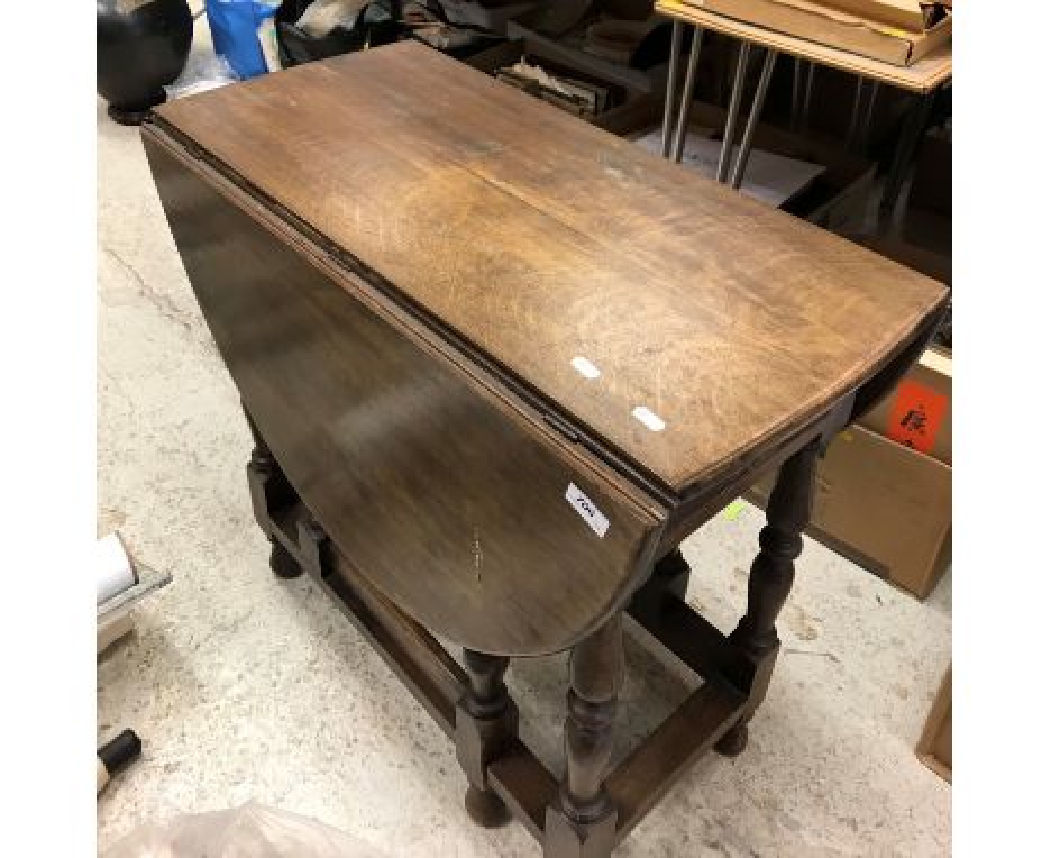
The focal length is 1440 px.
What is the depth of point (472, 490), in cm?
208.5
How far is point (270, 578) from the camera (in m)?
2.990
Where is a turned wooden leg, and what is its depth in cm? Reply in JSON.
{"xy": [773, 582], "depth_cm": 246.2}
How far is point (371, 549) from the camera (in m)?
2.365
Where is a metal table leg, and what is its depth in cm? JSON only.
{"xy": [753, 117], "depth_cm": 293.9}
